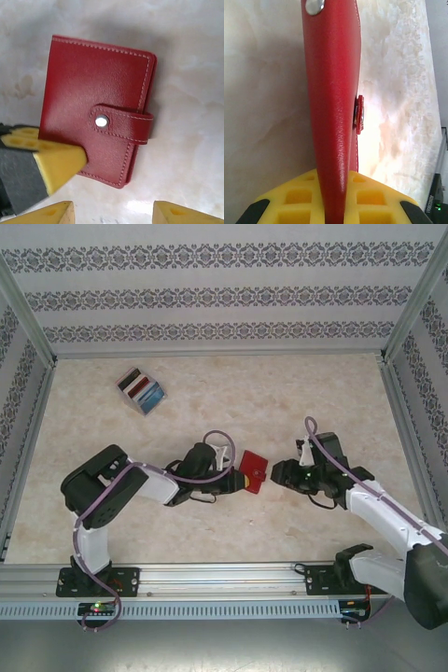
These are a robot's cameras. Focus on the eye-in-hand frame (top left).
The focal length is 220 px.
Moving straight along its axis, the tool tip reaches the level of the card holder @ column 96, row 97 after 8.0 centimetres.
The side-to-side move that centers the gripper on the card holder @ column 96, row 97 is 1.2 centimetres to the left.
